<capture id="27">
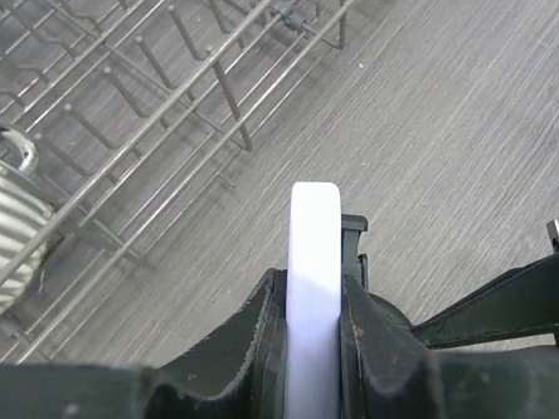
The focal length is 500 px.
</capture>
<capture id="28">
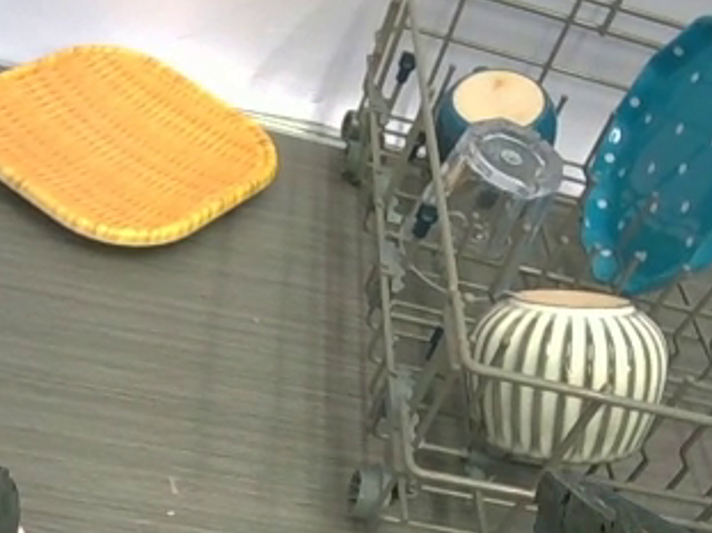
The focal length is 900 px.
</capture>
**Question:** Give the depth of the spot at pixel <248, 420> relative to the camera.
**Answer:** 50.8 centimeters or so.

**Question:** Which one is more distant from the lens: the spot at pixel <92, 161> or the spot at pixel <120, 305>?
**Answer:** My answer is the spot at pixel <92, 161>.

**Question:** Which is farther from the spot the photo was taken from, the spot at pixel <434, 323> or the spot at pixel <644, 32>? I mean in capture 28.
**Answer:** The spot at pixel <644, 32> is the more distant one.

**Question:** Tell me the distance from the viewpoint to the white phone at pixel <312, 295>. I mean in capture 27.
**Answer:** Close to 10.9 centimeters.

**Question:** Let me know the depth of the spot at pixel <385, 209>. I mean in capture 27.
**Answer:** Close to 38.0 centimeters.

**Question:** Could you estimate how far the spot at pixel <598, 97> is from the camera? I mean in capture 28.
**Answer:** It's roughly 78.6 centimeters from the lens.

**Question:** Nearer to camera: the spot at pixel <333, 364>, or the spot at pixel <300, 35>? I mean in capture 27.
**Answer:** Should be the spot at pixel <333, 364>.

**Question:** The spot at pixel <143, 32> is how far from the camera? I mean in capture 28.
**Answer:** I'd say 74.0 centimeters.

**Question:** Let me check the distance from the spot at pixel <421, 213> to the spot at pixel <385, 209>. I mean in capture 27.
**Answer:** Somewhere around 2.7 centimeters.

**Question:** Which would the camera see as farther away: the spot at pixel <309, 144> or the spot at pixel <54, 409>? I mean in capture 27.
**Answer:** The spot at pixel <309, 144> is further away.

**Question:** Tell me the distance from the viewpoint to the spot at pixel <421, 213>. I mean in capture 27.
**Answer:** 37.7 centimeters, roughly.

